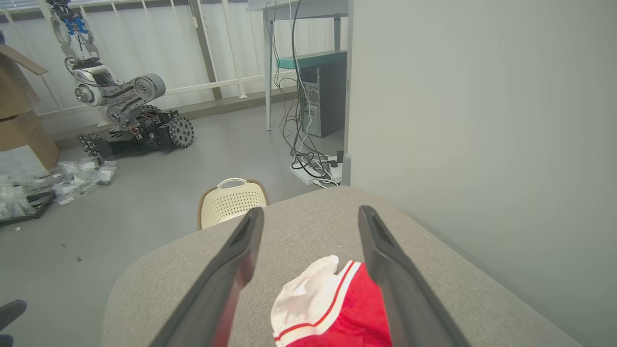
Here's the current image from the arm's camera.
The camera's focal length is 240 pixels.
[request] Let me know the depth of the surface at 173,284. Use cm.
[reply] It's 33.0 centimetres away.
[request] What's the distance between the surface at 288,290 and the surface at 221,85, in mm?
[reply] Best guess: 1910 millimetres.
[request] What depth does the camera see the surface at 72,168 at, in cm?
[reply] That's 107.6 centimetres.
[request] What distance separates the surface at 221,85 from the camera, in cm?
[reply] Estimated at 188.6 centimetres.
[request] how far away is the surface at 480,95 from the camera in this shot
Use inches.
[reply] Estimated at 18.4 inches.
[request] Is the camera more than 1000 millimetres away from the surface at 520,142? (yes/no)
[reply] No.
